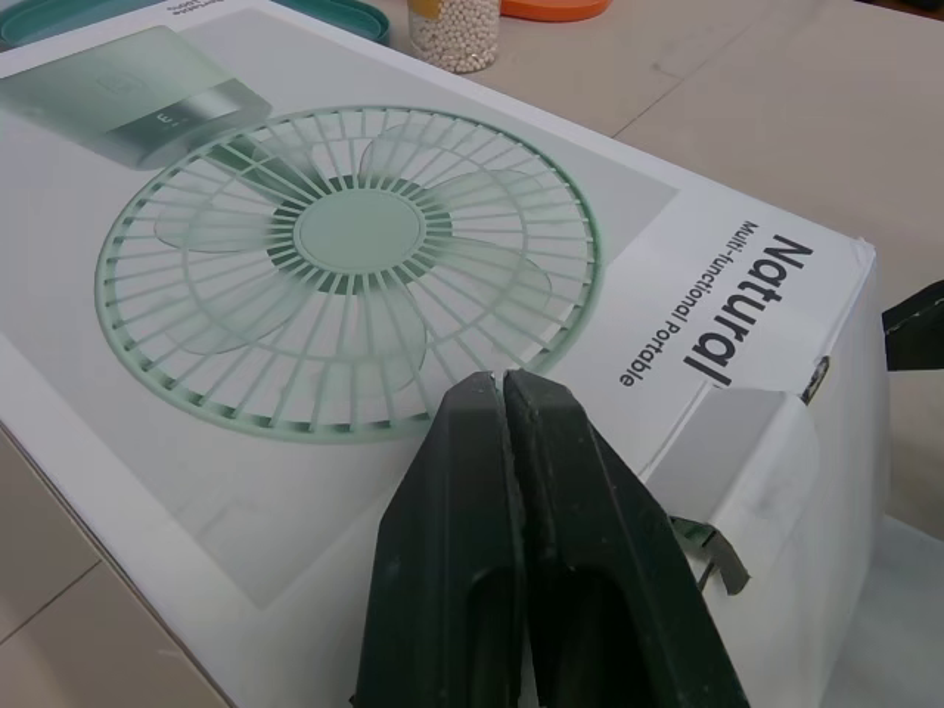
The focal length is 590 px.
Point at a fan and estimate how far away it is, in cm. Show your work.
Pixel: (326, 266)
Opposite edges: (96, 284), (597, 265)
Span in the image = √((597 − 96)² + (284 − 265)²) = 501 px
Physical span ≈ 10.6 cm
Distance = focal length × physical span ÷ span in the image = 590 × 10.6 ÷ 501 = 12.5 cm
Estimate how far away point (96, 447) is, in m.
0.10
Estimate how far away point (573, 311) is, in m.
0.12
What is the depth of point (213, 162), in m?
0.15
